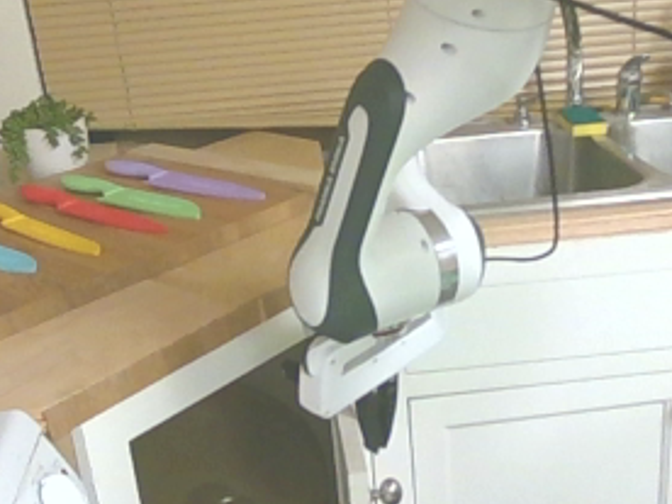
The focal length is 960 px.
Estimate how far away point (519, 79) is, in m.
0.723
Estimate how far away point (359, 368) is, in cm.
97.0
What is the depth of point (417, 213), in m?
0.852
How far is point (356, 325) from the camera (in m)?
0.795
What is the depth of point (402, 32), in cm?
71.5
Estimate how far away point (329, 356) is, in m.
0.931
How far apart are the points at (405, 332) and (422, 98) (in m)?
0.367
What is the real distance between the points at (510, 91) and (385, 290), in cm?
19.3
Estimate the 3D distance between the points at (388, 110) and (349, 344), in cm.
21.6
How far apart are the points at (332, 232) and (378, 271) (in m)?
0.050
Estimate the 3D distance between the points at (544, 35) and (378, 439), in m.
0.507
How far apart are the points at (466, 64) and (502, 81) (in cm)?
3.6
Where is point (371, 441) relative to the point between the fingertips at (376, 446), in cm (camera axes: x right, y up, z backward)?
-0.5, 0.8, 1.3
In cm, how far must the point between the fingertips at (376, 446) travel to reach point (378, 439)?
2.6
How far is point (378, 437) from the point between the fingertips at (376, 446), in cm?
2.8
